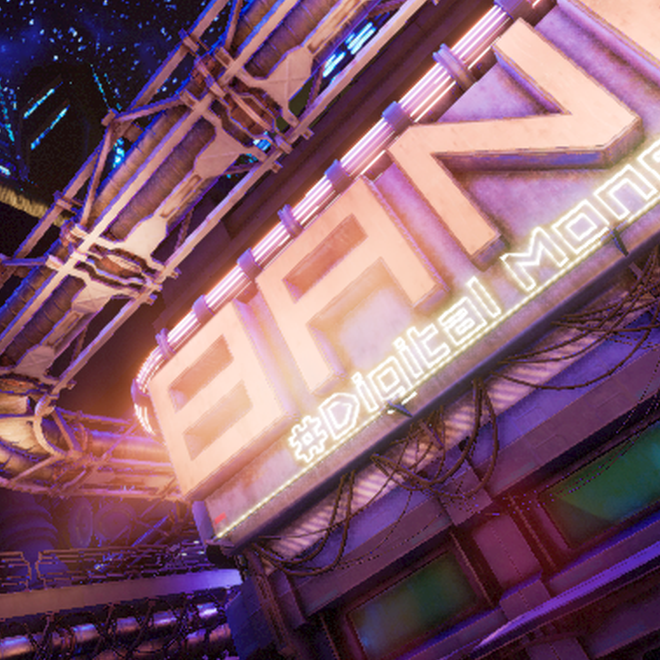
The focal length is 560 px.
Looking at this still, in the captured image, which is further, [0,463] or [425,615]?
[0,463]

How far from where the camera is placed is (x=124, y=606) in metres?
17.8

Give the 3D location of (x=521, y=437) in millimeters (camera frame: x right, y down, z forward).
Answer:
(3593, 2031, 10239)

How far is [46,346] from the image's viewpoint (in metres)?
15.3

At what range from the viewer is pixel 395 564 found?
1111cm

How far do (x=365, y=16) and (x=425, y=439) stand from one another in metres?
9.24

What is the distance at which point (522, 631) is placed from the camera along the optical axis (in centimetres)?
555

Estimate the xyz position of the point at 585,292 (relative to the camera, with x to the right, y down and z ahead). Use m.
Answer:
(4.39, -0.62, 9.52)

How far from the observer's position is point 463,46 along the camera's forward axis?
12.4m

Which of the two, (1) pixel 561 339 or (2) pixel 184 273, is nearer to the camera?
(1) pixel 561 339

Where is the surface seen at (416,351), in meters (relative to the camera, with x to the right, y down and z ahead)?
(1.69, 0.45, 10.79)

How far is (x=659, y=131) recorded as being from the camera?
30.6 ft

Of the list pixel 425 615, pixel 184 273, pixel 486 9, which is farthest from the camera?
pixel 184 273

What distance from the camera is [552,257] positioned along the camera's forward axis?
9.67 meters

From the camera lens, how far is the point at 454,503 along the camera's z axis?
34.3ft

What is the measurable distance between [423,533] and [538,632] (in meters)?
2.67

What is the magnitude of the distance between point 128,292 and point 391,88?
9.27 metres

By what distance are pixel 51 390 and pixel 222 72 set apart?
10357 millimetres

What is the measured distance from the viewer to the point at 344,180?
13.4m

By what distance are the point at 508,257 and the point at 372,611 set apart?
7929 millimetres

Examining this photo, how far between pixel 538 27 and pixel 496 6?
1486 millimetres

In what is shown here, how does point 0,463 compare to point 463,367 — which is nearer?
point 463,367

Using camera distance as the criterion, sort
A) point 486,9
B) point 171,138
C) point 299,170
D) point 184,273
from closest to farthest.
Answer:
point 171,138 < point 486,9 < point 299,170 < point 184,273
